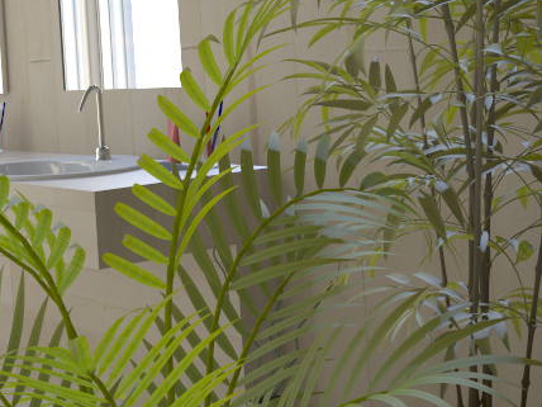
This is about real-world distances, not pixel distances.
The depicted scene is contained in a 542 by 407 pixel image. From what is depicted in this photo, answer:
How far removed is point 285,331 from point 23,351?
3.91 ft

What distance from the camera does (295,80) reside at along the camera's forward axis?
274 centimetres

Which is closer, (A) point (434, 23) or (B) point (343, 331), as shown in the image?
(A) point (434, 23)

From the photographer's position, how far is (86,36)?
11.3 ft

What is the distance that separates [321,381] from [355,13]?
0.90 metres

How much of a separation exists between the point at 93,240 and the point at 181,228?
1345 mm

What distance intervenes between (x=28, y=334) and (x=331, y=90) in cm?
216

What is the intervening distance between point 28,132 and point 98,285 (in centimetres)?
76

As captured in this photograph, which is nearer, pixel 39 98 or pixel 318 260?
pixel 318 260

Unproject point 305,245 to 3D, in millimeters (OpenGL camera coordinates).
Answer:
(38, -45, -1272)

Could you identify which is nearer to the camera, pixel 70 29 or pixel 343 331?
pixel 343 331

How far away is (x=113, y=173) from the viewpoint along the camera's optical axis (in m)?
2.87

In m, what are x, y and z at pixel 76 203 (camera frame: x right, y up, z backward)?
(-0.45, 0.00, -2.57)

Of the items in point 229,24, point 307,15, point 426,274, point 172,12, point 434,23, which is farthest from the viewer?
point 172,12

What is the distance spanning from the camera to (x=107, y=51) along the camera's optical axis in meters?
3.37

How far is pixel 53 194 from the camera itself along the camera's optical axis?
2645 mm

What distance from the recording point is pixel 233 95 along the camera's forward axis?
293 cm

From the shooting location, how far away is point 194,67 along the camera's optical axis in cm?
304

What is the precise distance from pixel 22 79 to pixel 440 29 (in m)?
1.85

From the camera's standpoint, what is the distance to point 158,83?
125 inches

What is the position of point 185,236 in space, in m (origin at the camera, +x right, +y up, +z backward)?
(-0.09, -0.04, -1.23)

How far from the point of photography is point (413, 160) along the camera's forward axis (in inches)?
66.7

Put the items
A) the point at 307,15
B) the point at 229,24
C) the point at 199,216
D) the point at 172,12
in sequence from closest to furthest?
the point at 229,24 < the point at 199,216 < the point at 307,15 < the point at 172,12
